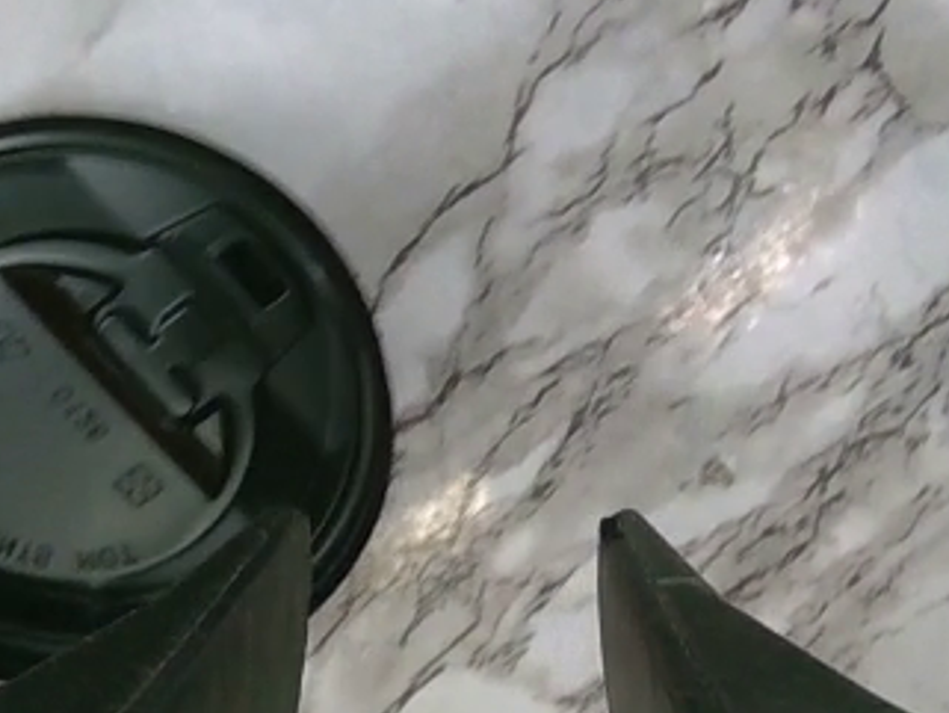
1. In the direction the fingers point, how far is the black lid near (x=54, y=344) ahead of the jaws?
40 mm
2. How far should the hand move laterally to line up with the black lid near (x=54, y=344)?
Left: 63 mm
